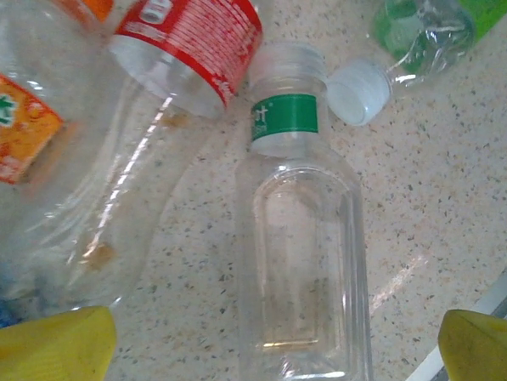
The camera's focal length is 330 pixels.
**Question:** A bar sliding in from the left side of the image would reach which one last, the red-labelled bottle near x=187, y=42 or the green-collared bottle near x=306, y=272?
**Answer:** The green-collared bottle.

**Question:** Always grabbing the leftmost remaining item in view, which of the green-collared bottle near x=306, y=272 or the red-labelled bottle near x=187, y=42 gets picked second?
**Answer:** The green-collared bottle.

